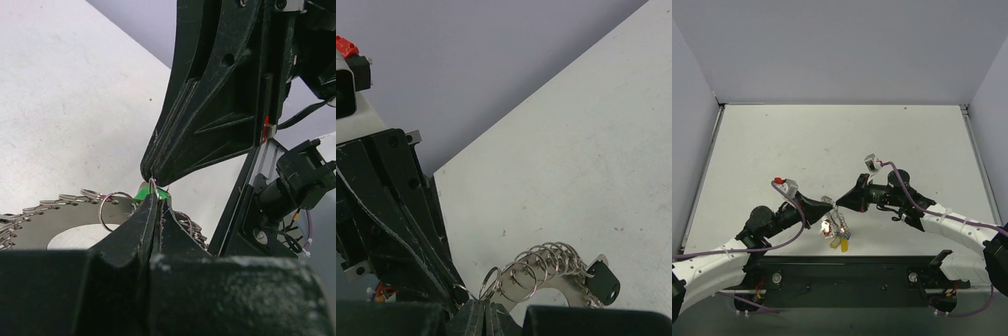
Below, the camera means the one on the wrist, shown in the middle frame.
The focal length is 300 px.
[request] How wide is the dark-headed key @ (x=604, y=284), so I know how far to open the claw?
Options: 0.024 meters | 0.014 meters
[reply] 0.024 meters
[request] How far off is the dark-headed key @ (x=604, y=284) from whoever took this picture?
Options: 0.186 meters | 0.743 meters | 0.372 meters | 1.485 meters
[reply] 0.186 meters
